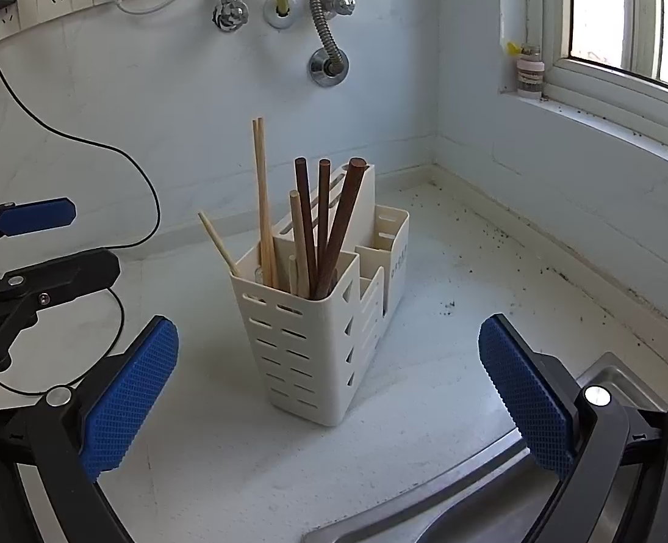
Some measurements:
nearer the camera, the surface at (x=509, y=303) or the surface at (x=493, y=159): surface at (x=509, y=303)
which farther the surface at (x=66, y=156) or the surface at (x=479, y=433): surface at (x=66, y=156)
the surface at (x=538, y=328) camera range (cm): 40.5
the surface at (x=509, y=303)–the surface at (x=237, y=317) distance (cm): 34.4
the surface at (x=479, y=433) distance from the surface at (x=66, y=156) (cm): 62.5
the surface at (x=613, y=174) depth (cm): 35.7
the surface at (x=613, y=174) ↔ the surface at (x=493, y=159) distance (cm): 22.5
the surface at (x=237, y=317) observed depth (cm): 45.6
